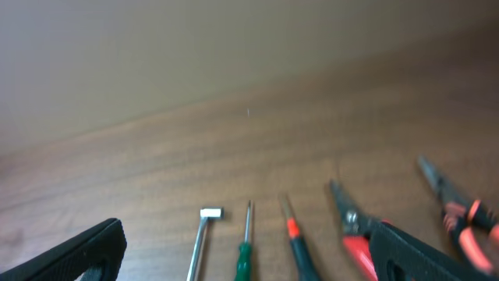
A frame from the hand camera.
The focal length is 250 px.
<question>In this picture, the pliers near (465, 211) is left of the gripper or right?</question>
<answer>Right.</answer>
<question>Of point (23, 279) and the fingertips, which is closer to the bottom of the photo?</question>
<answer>Point (23, 279).</answer>
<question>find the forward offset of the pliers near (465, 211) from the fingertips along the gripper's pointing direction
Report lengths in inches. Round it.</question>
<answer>5 in.</answer>
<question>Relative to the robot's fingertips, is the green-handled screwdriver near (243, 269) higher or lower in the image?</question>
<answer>Lower.</answer>
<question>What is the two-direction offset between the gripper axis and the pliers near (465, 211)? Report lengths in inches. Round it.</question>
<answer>8 in right, 4 in down.</answer>
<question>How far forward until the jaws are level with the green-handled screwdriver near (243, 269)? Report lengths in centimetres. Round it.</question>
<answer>11 cm.</answer>
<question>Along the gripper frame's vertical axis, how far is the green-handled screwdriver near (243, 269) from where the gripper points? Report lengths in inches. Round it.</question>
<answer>6 in down.</answer>
